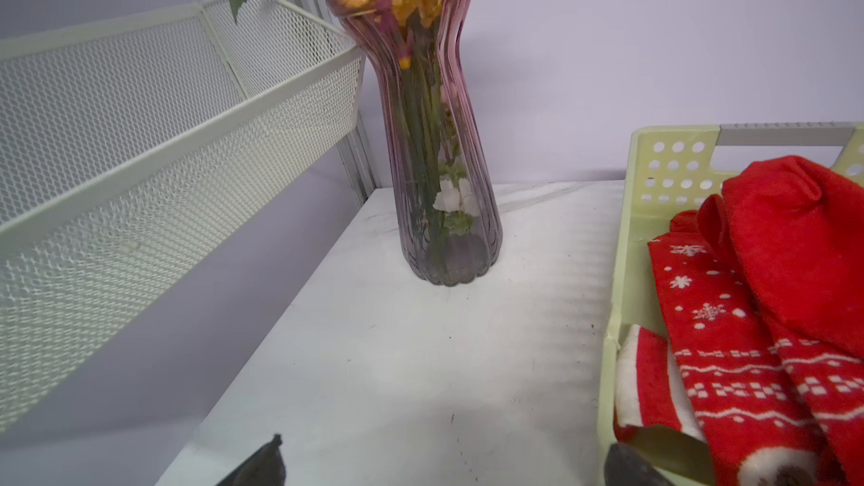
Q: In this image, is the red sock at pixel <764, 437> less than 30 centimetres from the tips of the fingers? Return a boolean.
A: true
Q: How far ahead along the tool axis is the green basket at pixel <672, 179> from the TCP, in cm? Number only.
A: 24
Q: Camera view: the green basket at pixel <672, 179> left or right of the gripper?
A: right
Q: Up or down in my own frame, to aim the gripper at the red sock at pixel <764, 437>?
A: down
